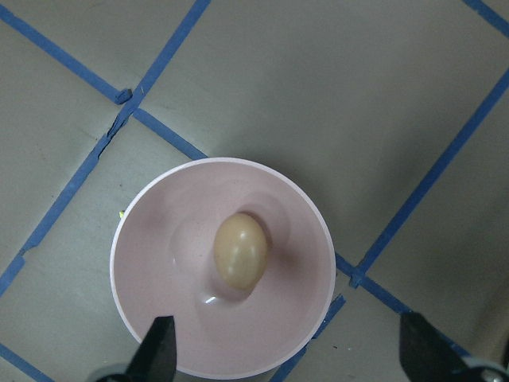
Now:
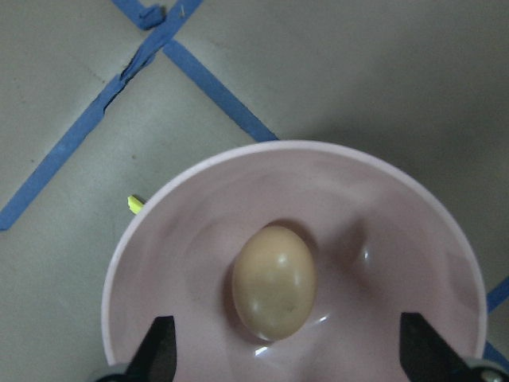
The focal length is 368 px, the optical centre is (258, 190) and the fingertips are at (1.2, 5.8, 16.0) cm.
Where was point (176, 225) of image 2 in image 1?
[153, 221]
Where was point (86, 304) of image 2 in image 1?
[96, 292]
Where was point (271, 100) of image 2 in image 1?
[206, 137]
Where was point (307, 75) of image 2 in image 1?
[226, 119]
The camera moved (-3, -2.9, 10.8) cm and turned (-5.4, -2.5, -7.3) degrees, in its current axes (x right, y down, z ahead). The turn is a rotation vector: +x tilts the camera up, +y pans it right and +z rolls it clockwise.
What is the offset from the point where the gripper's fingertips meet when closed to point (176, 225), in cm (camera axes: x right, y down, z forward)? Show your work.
Same point in image 1: (153, 221)
Lens distortion: small
Without the rotation = (153, 221) rotated by (5.4, 2.5, 7.3) degrees = (169, 174)
Shift in y = 174 − 225 = -51 px
Pixels from centre = 174 − 190 = -16 px
Depth = (focal length × move down − pixels from centre × move ahead) ÷ shift = (368 × (-2.9) − (-16) × 10.8) ÷ (-51) = (-1067.2 − (-172.8)) ÷ (-51) = -894.4 ÷ (-51) = 17.5 cm
Right of the camera = (x − centre x) × depth ÷ focal length = (176 − 258) × 17.5 ÷ 368 = -3.9 cm
Down from the camera = (y − centre y) × depth ÷ focal length = (225 − 190) × 17.5 ÷ 368 = 1.7 cm
From the fingertips = (right, down, depth) − fingertips = (-3.9, 1.7, 17.5) − (1.2, 5.8, 16.0) = (-5.1, -4.1, 1.5) cm
Is that point where the fingertips would close? no
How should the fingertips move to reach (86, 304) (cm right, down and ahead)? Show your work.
Same point in image 1: (96, 292)
Lens distortion: small
Without the rotation = (96, 292) rotated by (5.4, 2.5, 7.3) degrees = (109, 235)
Shift in y = 235 − 304 = -69 px
Pixels from centre = 235 − 190 = 45 px
Depth = (focal length × move down − pixels from centre × move ahead) ÷ shift = (368 × (-2.9) − 45 × 10.8) ÷ (-69) = (-1067.2 − 486) ÷ (-69) = -1553.2 ÷ (-69) = 22.5 cm
Right of the camera = (x − centre x) × depth ÷ focal length = (86 − 258) × 22.5 ÷ 368 = -10.5 cm
Down from the camera = (y − centre y) × depth ÷ focal length = (304 − 190) × 22.5 ÷ 368 = 7.0 cm
From the fingertips = (right, down, depth) − fingertips = (-10.5, 7.0, 22.5) − (1.2, 5.8, 16.0) = (-11.7, 1.2, 6.5) cm
Is that point where the fingertips would close? no
